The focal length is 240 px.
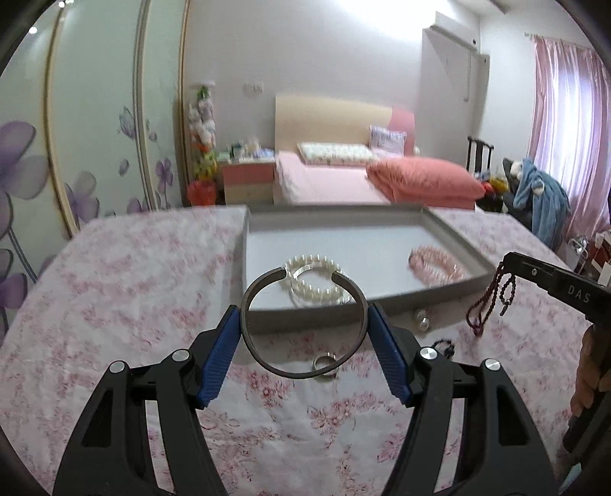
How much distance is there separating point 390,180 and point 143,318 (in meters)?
1.416

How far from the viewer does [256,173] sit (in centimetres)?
188.4

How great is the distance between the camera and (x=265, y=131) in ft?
6.592

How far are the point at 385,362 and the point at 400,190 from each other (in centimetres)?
131.3

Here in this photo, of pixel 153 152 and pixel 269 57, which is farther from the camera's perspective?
pixel 269 57

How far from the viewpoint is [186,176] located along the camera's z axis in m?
1.999

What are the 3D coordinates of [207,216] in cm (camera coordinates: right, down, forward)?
(-17.1, -5.6, 39.1)

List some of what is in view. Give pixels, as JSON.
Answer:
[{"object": "small silver ring", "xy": [325, 363]}, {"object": "white pearl bracelet", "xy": [317, 281]}, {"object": "open silver metal cuff bangle", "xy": [304, 324]}]

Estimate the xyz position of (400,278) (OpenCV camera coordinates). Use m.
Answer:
(0.121, 0.038, 0.279)

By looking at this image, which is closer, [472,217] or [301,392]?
[301,392]

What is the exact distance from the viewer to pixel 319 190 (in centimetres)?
134.9

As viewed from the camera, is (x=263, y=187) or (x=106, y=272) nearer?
(x=106, y=272)

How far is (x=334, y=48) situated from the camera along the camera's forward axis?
1.633m

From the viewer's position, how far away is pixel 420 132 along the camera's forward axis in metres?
2.229

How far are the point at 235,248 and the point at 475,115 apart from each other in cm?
346.9

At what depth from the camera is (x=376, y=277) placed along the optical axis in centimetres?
27.9

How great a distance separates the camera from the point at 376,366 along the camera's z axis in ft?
0.589

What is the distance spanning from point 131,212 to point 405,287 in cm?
141.6
